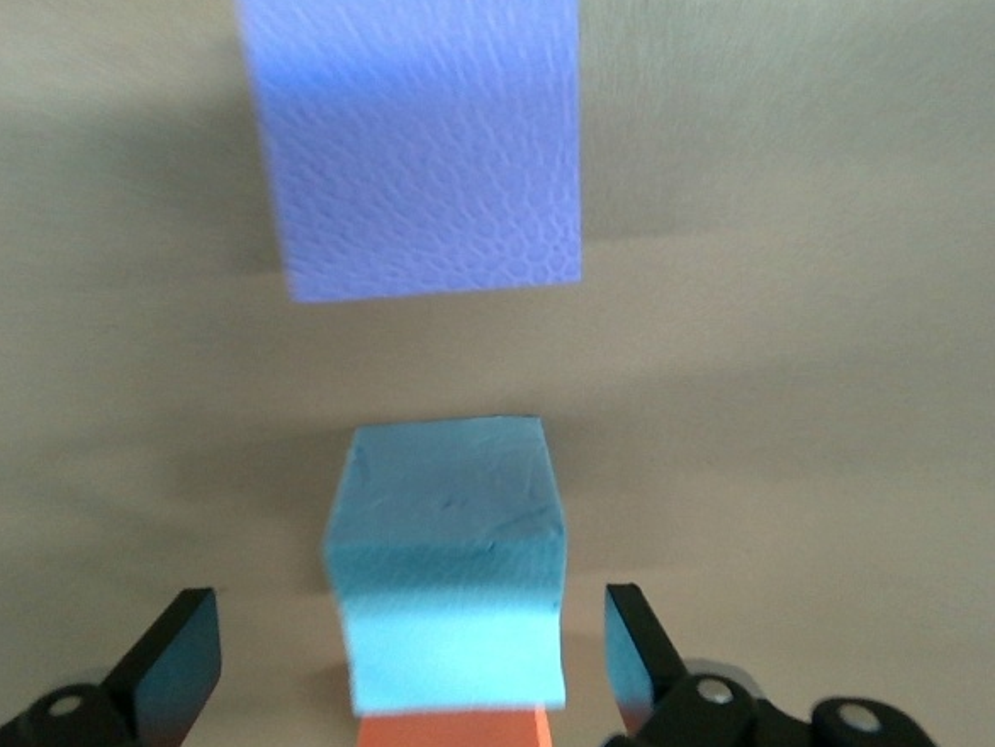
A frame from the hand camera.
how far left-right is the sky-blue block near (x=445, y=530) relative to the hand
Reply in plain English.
The arm's lateral step to align the jaws with the sky-blue block near (x=445, y=530) is 0.8 centimetres right.
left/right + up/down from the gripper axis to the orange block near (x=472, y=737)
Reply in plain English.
The alignment correction needed for the orange block near (x=472, y=737) in the tool frame is 1.7 centimetres right and 7.1 centimetres down.
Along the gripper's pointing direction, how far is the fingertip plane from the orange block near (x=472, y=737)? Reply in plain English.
Moving straight along its axis, the tool tip reaches the level of the orange block near (x=472, y=737) after 4.4 centimetres.
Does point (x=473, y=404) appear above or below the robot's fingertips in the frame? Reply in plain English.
Point (x=473, y=404) appears above the robot's fingertips in the frame.
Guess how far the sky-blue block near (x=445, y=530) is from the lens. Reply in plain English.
The picture puts the sky-blue block near (x=445, y=530) at a depth of 16.7 centimetres.
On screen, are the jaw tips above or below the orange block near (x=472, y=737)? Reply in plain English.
The jaw tips appear above the orange block near (x=472, y=737) in the 2D image.
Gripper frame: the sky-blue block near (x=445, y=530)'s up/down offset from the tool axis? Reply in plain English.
The up/down offset of the sky-blue block near (x=445, y=530) from the tool axis, in the gripper's own frame, is 1.6 centimetres up.
